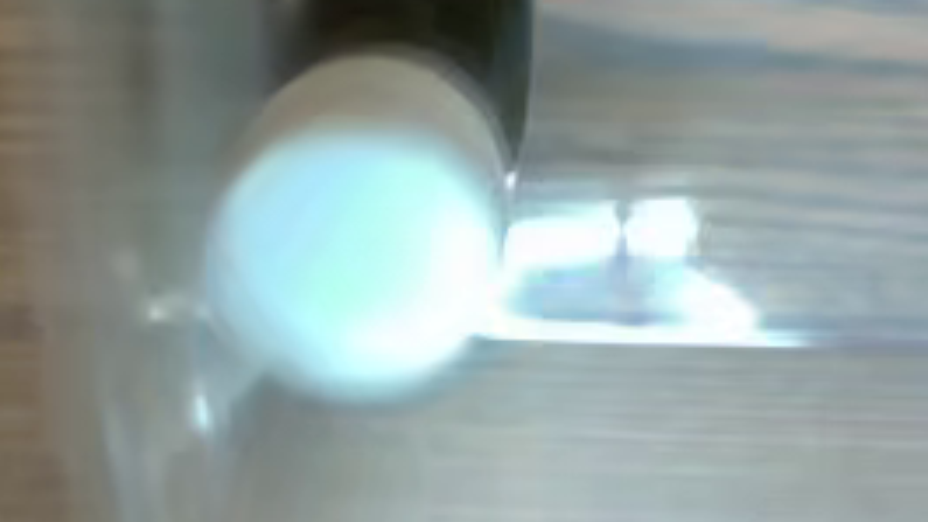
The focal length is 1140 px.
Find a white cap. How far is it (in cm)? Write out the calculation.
Location: (365, 201)
Endpoints: (294, 386), (438, 67)
Span in the image = √((438 - 294)² + (386 - 67)²) = 350 px
Real span ≈ 4.6 cm
Distance from the camera = focal length · real span / span in the image = 1140 · 4.6 / 350 = 15.0 cm
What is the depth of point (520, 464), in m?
0.263
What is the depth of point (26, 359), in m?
0.253
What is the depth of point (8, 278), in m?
0.245
